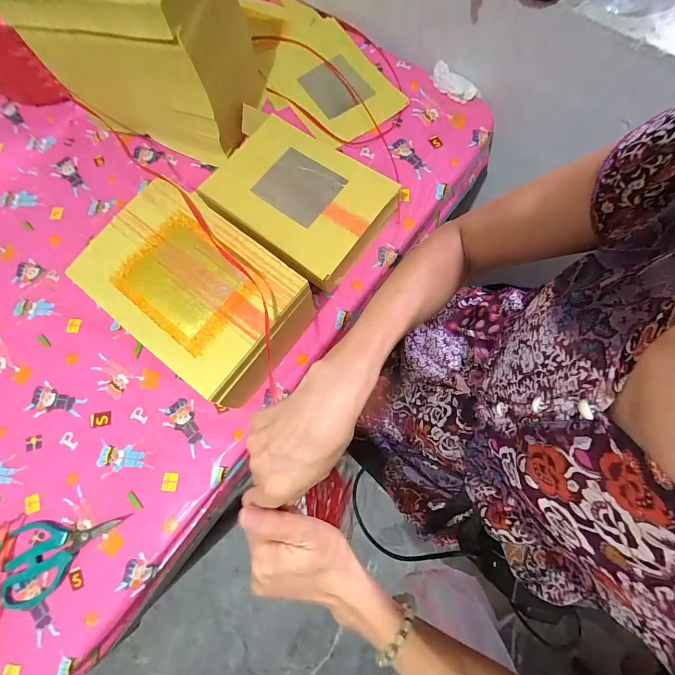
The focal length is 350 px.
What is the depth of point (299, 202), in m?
0.467
